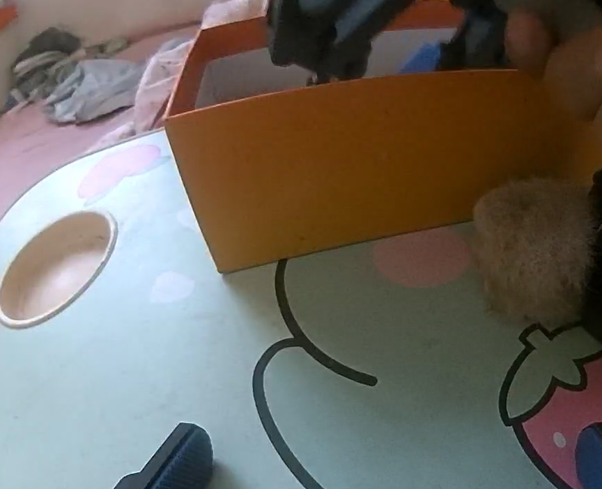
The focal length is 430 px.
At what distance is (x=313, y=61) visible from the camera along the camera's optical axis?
136 millimetres

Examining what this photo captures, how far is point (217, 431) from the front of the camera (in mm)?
113

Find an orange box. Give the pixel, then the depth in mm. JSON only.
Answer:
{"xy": [368, 165], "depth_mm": 139}

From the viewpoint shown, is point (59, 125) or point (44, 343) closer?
point (44, 343)

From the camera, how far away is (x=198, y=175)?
13.1 centimetres

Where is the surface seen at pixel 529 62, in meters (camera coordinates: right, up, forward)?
(0.056, 0.050, 0.095)

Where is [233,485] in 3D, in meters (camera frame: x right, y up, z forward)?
(-0.020, -0.062, 0.101)

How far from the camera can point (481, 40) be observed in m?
0.146

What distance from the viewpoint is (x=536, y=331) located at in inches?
4.71

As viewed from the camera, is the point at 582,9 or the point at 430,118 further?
the point at 430,118

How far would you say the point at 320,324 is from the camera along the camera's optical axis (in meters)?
0.135

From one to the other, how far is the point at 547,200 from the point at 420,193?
0.046 m

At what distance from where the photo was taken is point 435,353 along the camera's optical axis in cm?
12.1

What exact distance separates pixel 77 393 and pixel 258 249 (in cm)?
8.3

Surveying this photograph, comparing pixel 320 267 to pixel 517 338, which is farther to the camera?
pixel 320 267

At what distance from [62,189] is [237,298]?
16.1 cm

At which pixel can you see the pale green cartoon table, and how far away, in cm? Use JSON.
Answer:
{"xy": [116, 360], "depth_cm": 13.8}

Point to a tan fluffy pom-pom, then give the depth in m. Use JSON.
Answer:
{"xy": [535, 255], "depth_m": 0.112}

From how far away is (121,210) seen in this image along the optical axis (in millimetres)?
203

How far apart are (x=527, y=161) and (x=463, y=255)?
4.5 cm
